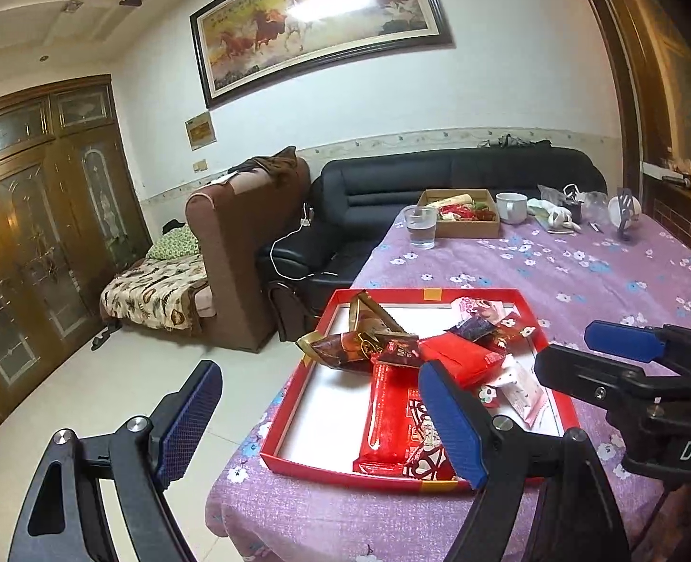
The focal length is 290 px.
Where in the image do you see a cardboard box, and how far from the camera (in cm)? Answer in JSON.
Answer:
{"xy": [468, 228], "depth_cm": 59.8}

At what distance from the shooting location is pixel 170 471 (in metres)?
0.057

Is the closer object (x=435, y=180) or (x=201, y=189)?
(x=201, y=189)

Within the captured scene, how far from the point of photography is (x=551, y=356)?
0.098 m

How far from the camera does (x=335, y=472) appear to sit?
17.7 cm

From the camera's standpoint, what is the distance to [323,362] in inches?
10.70

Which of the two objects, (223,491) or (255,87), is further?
(255,87)

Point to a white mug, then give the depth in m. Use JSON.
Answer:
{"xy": [512, 206], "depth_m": 0.604}

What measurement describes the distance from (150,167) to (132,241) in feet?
2.694

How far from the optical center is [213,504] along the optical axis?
179mm

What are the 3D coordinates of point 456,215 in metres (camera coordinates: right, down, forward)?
(0.284, -0.164, 0.700)

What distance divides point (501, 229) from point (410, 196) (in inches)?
41.81

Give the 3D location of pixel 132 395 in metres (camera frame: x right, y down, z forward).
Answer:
(-1.266, 0.696, 1.325)

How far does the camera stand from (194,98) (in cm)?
192.6

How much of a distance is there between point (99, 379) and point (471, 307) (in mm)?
2292

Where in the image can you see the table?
[595,275]

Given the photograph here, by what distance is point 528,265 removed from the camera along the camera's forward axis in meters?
0.457

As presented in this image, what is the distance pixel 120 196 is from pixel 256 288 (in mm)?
2281

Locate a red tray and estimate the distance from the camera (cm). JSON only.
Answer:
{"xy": [286, 462], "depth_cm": 18.5}

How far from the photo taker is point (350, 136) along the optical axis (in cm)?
182.5

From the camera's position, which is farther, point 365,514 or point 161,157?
point 161,157
